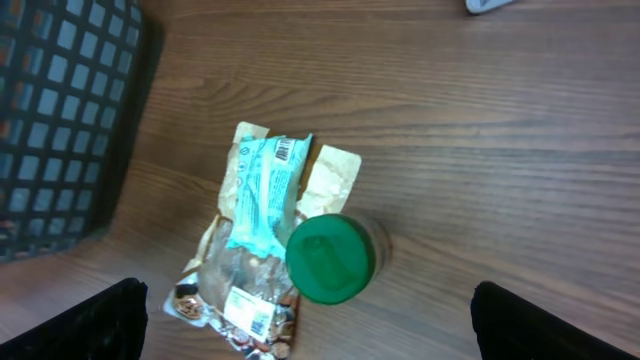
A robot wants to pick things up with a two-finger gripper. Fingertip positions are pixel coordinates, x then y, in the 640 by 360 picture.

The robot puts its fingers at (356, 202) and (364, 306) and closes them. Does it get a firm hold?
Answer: Yes

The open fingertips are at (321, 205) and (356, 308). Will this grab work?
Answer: Yes

